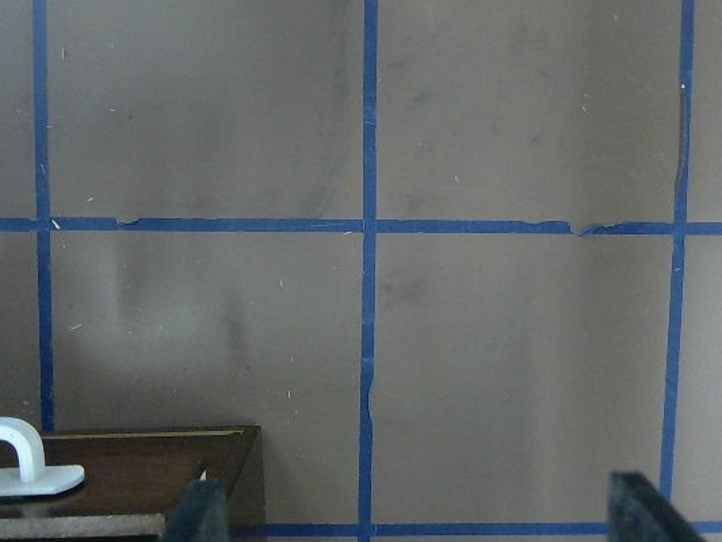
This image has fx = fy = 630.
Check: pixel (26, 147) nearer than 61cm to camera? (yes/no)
Yes.
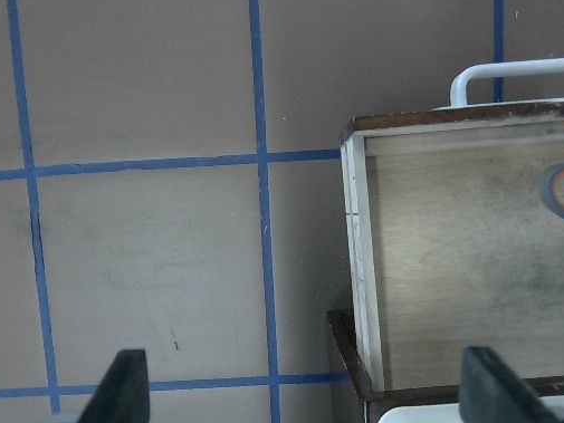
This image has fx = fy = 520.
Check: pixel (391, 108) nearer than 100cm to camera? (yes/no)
Yes.
